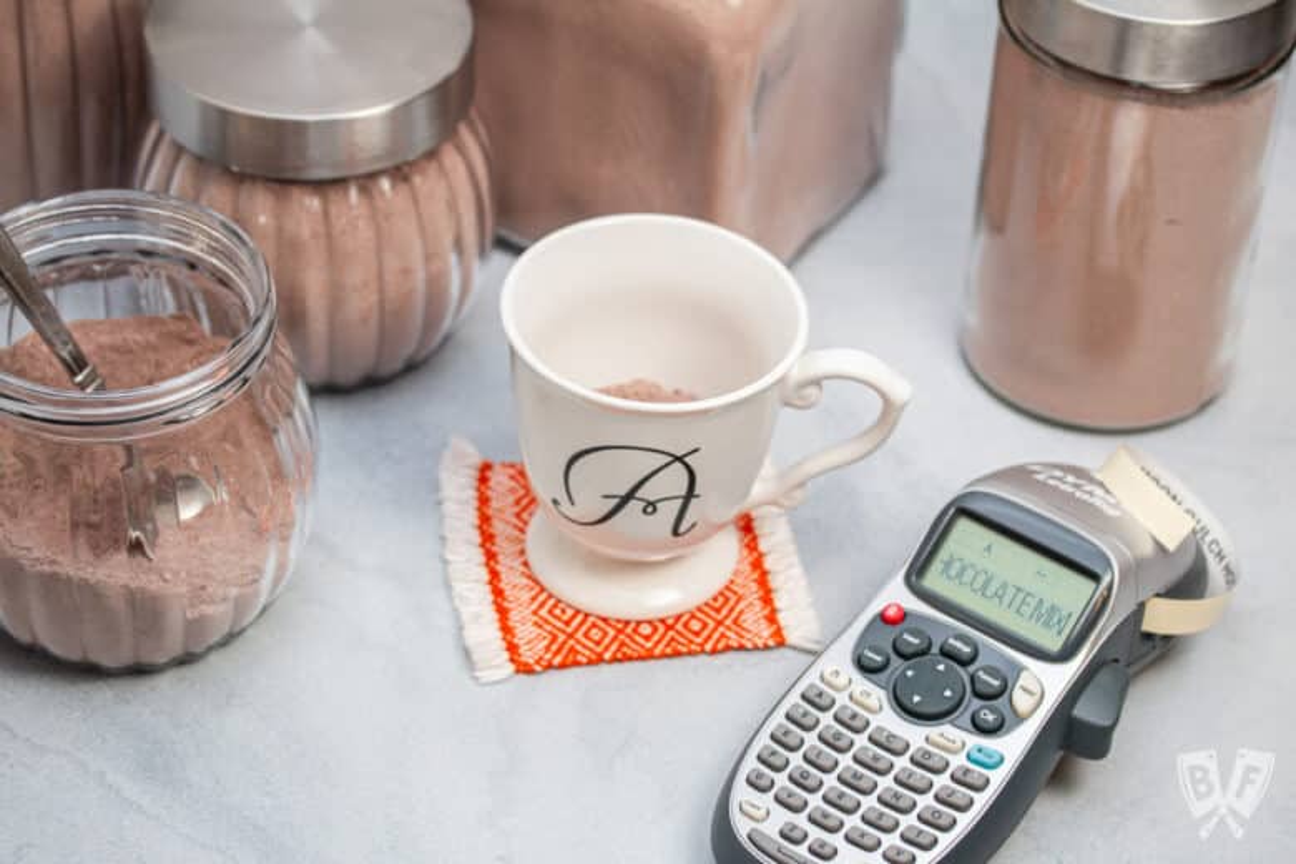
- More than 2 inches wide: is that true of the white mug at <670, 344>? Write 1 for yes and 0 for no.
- 1
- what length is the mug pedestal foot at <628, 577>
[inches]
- It's 2.5 inches long.
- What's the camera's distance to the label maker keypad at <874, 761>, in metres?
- Estimated at 0.887 metres.
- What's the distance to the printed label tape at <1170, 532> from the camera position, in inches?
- It's roughly 36.6 inches from the lens.
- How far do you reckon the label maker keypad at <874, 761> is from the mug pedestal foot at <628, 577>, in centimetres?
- That's roughly 11.8 centimetres.
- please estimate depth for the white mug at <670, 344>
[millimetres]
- It's roughly 982 millimetres from the lens.
